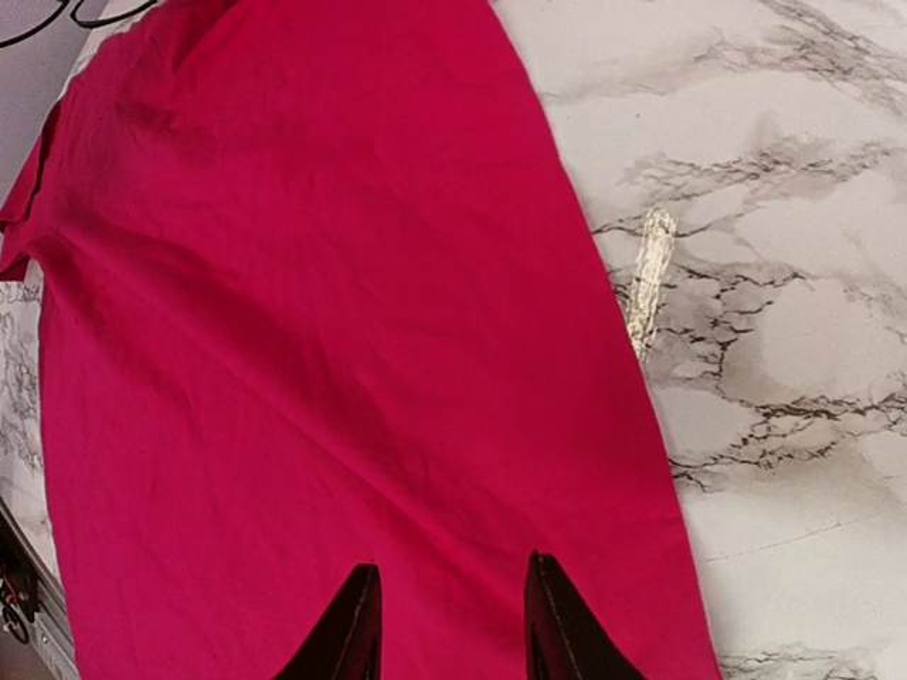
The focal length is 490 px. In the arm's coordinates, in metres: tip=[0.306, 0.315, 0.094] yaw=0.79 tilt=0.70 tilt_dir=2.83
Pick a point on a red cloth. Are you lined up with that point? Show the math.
Red cloth: pixel (335, 347)
Going straight down, the gripper lands at: (525, 510)
Offset right in the picture ≈ -0.080 m
Offset up in the picture ≈ 0.065 m
Picture right, in the arm's axes = (cos(yaw), sin(yaw)) = (cos(0.79), sin(0.79)) = (0.704, 0.710)
Picture up, in the arm's axes = (-sin(yaw), cos(yaw)) = (-0.710, 0.704)
Move = offset right * picture right + offset up * picture up = -0.080 * (0.704, 0.710) + 0.065 * (-0.710, 0.704) = (-0.102, -0.011) m
New position = tip + move = (0.306, 0.315) + (-0.102, -0.011) = (0.204, 0.304) m
Length of the move = sqrt((-0.102)^2 + (-0.011)^2) = 0.103 m
Lined up (within 0.02 m)? 0.103 >= 0.02, so no
